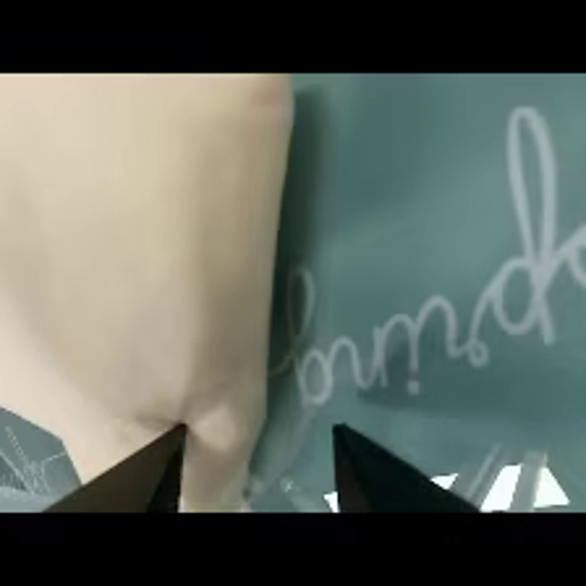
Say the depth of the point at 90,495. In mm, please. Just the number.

138

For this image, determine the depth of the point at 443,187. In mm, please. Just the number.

126

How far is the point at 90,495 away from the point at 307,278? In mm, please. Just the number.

76

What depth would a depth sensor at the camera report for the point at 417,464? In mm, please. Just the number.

162

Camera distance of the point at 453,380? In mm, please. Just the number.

143

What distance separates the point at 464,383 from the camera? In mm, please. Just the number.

142

